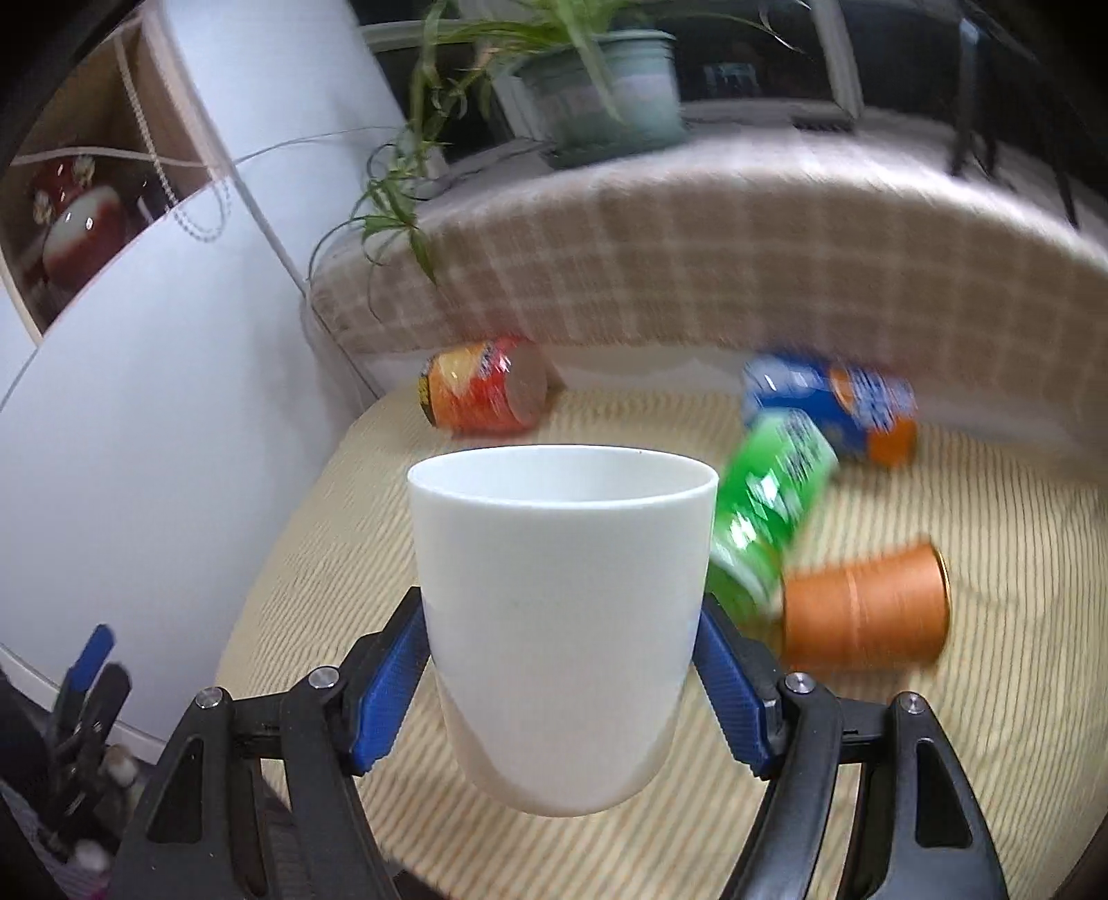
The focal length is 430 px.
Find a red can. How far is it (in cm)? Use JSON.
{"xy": [484, 394], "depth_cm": 36.8}
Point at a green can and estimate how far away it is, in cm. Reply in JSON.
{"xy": [769, 512], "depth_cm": 20.8}
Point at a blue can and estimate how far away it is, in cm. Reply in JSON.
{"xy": [831, 409], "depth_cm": 24.1}
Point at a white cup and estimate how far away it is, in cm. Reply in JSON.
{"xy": [561, 623], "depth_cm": 7.4}
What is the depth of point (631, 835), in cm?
16.9
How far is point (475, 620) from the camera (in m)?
0.079
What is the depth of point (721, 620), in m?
0.095
